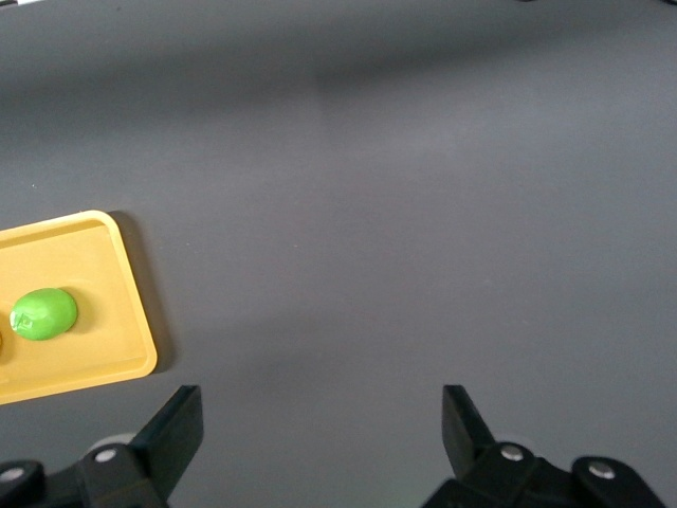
In this image, which is closer: the spot at pixel 345,89 or the spot at pixel 536,479? Tell me briefly.
Answer:
The spot at pixel 536,479, I think.
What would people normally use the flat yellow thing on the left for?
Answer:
It looks like a tray, which is normally used for holding or carrying things such as food.
Tell me the distance from the viewpoint to the point at 42,314. (Unit: millimeters) Tell me briefly.
Answer:
Somewhere near 590 millimeters.
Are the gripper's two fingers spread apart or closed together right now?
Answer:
They are spread wide apart.
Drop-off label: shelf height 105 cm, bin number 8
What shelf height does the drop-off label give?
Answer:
The label gives a shelf height of 105 cm.
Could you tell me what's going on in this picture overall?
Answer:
A plain grey surface fills most of the view, with part of a yellow tray at the left edge holding a rounded green object that looks like a lime. Two black gripper fingers with metal screws reach in from the bottom.
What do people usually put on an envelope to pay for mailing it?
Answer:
A postage stamp
